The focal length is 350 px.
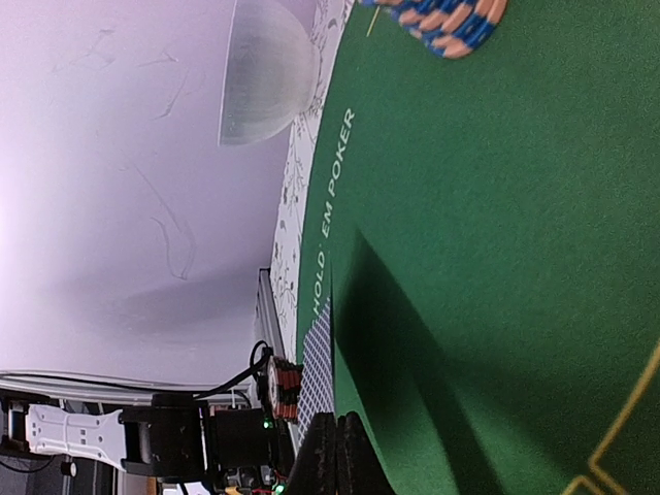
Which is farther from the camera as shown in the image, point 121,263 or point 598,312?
point 121,263

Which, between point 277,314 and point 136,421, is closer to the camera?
point 136,421

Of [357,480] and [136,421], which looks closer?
[357,480]

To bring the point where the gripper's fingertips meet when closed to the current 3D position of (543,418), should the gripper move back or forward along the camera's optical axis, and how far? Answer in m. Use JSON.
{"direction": "back", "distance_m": 0.037}

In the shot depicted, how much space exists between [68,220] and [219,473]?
0.343 metres

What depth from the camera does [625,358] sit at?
4.2 cm

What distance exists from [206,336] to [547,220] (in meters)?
0.548

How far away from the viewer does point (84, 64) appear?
266mm

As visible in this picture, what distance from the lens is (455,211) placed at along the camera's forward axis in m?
0.090

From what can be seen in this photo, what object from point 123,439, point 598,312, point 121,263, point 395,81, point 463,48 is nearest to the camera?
point 598,312

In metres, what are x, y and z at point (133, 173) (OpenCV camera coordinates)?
(-0.225, -0.081, 0.352)

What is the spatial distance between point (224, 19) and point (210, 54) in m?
0.039

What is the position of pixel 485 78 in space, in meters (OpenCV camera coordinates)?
(0.039, -0.042, 0.076)

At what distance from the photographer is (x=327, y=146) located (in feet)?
0.644

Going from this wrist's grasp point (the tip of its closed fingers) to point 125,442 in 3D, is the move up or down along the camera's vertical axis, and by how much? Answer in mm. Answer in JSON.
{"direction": "down", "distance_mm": 132}

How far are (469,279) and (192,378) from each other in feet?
2.058

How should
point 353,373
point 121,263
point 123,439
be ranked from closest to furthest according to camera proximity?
point 353,373 → point 123,439 → point 121,263

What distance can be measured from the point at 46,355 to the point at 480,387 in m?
0.690

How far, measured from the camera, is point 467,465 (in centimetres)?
7.6

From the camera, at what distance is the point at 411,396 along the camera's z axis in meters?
0.105

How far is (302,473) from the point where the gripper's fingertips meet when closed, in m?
0.032

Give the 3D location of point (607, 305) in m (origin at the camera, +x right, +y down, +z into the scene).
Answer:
(0.047, 0.010, 0.047)

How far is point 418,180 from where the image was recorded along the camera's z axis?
107 millimetres

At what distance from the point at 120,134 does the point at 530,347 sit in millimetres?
401

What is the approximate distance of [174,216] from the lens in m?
0.397

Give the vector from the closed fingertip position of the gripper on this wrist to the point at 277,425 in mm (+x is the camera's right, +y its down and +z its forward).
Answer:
(-52, 119, 209)

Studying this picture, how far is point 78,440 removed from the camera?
0.860ft
